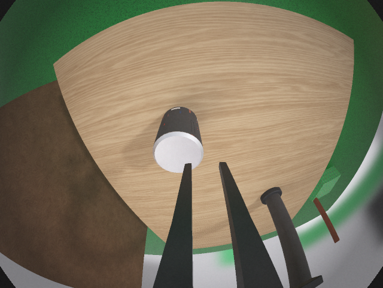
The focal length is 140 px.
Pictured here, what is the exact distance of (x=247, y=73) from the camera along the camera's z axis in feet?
0.772

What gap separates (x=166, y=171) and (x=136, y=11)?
0.992 metres

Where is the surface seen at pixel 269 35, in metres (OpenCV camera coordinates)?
(0.151, -0.210, 0.188)

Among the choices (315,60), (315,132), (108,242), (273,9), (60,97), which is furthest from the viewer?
(108,242)

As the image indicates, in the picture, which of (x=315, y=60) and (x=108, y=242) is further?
(x=108, y=242)

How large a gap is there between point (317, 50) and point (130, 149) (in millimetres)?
527

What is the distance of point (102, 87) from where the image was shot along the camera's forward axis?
0.766 ft

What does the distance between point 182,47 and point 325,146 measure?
557 mm

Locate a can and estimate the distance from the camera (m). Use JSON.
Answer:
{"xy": [178, 140], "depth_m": 0.184}

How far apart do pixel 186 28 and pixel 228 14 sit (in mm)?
81

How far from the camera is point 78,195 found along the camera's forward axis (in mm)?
442

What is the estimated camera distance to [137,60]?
213 millimetres

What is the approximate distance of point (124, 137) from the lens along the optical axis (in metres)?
0.301

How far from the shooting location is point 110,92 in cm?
24.2

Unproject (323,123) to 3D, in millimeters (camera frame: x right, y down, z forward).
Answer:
(411, -63, 301)

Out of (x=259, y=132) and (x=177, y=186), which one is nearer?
(x=259, y=132)

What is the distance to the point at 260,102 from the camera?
0.881 feet

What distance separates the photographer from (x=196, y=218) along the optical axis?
0.520 m
